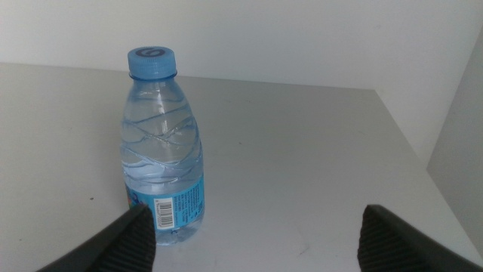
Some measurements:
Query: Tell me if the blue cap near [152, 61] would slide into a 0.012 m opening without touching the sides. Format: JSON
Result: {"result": false}
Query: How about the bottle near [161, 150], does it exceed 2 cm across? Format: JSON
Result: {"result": true}
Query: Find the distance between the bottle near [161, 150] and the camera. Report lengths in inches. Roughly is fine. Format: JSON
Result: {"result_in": 10}
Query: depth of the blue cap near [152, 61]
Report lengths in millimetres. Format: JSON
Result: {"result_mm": 217}
